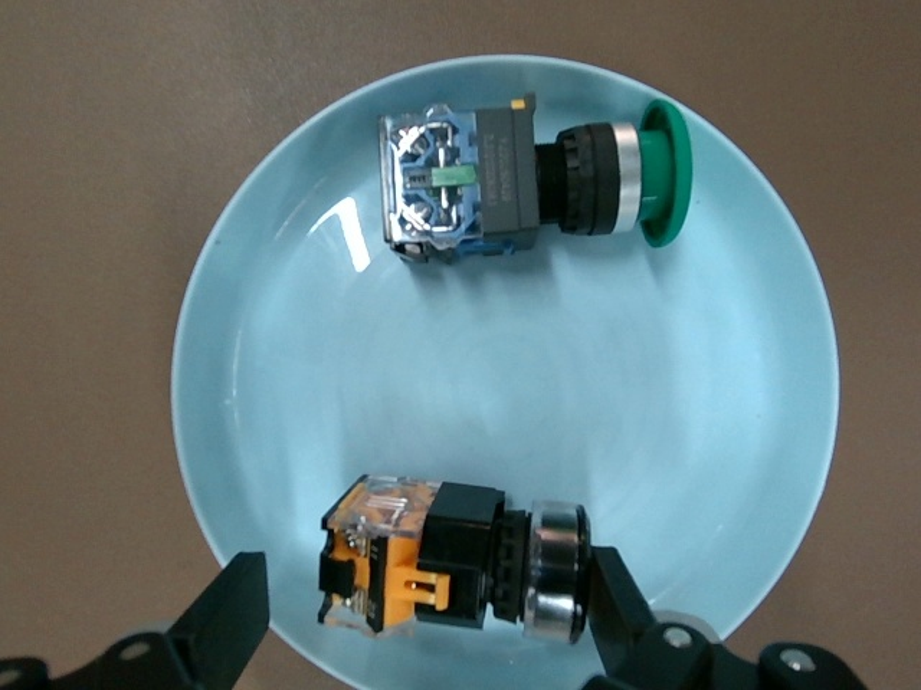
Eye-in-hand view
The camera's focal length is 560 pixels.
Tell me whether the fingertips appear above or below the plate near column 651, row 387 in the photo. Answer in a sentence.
In the photo, the fingertips are below the plate near column 651, row 387.
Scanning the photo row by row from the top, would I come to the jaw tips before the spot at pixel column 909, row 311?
No.
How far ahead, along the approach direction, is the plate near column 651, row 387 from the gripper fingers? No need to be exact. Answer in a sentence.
The forward distance from the fingertips along the approach axis to the plate near column 651, row 387 is 1 cm.
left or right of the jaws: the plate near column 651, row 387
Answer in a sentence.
In this image, the plate near column 651, row 387 sits on the gripper's right.
